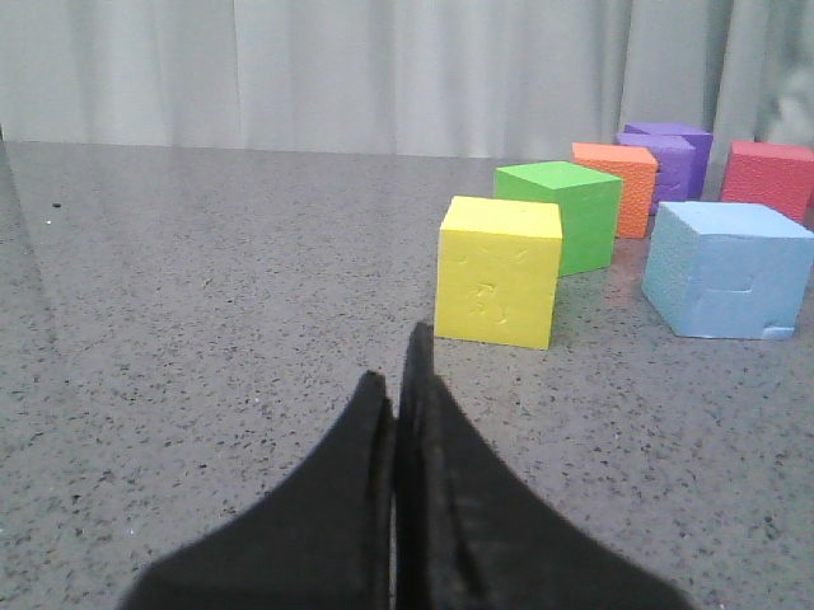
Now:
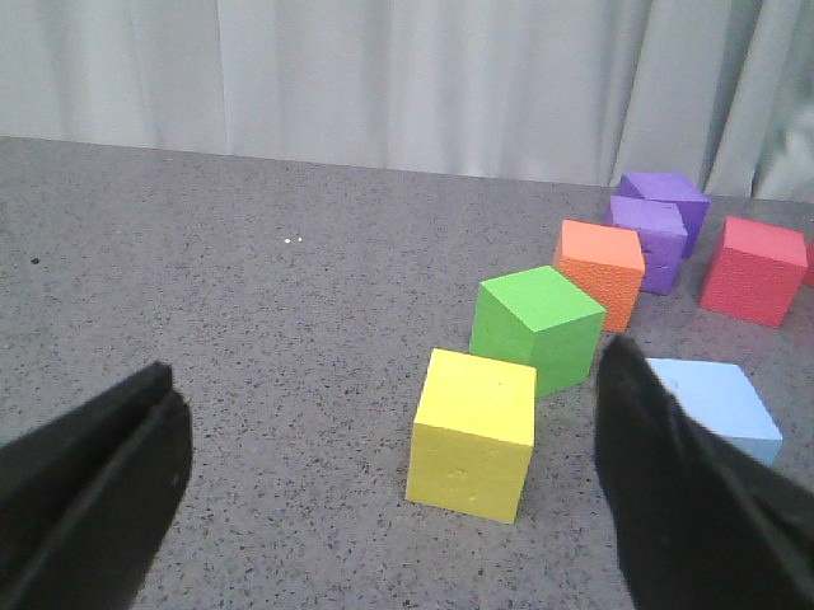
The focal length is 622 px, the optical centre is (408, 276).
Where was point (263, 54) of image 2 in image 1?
[277, 48]
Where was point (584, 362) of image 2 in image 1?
[606, 242]
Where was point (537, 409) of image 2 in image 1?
[563, 283]
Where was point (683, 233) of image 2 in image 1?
[691, 147]
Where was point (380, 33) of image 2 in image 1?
[386, 23]
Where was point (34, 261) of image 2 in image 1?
[56, 207]
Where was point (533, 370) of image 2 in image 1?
[556, 206]
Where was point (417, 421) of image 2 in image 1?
[443, 230]
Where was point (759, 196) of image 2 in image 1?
hidden
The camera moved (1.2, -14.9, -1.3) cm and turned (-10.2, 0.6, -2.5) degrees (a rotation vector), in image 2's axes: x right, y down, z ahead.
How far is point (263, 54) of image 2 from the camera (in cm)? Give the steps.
In image 1: (277, 48)
Lens distortion: small
Without the rotation = (277, 48) rotated by (10.2, -0.6, 2.5) degrees = (272, -95)
Shift in y = -95 - 54 = -149 px
Pixels from centre = -95 - 276 = -371 px
Depth = (focal length · move down - pixels from centre · move ahead) / shift = (622 · (-14.9) - (-371) · (-1.3)) / (-149) = (-9267.8 - 482.3) / (-149) = -9750.1 / (-149) = 65.4 cm
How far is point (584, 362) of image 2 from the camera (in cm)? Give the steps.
In image 1: (606, 242)
Lens distortion: small
Without the rotation = (606, 242) rotated by (10.2, -0.6, 2.5) degrees = (607, 138)
Shift in y = 138 - 362 = -224 px
Pixels from centre = 138 - 276 = -138 px
Depth = (focal length · move down - pixels from centre · move ahead) / shift = (622 · (-14.9) - (-138) · (-1.3)) / (-224) = (-9267.8 - 179.4) / (-224) = -9447.2 / (-224) = 42.2 cm
